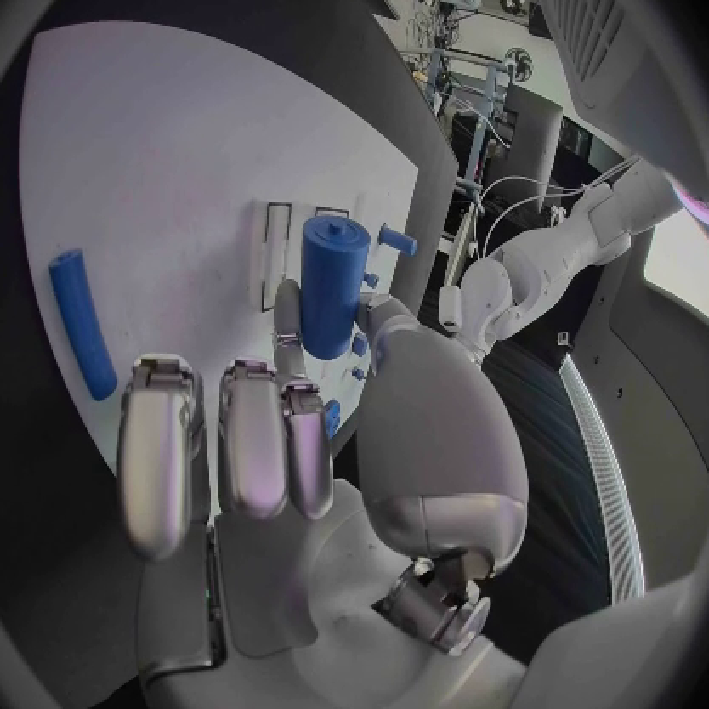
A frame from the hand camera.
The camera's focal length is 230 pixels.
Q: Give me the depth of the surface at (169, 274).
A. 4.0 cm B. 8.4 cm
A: B.
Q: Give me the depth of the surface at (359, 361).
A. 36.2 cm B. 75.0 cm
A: A.
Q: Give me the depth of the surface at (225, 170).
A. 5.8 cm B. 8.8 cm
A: B.
